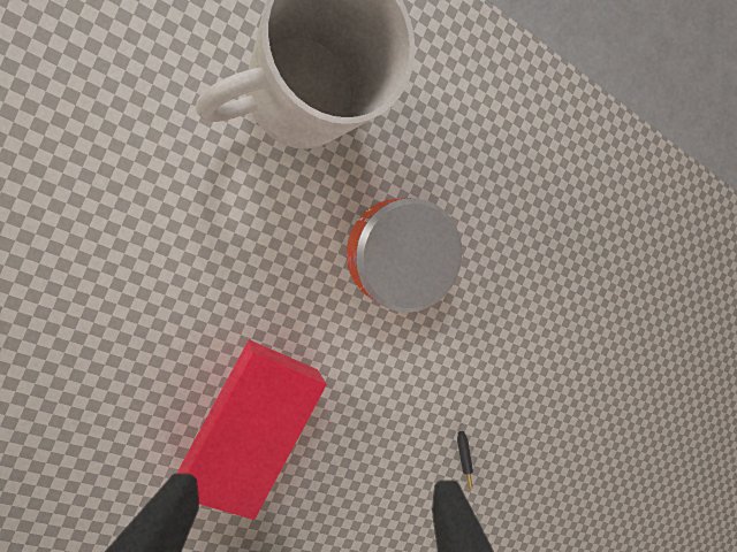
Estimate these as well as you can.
The distance between the lens and the plug at [465, 457] is 410 millimeters.
The distance between the lens and the point at [451, 330] is 398 millimeters.
The distance between the lens and the can at [404, 253] is 335 millimeters.
The distance between the lens and the block at [252, 429] is 320 millimeters.
The distance between the lens and the mug at [320, 69] is 328 millimeters.
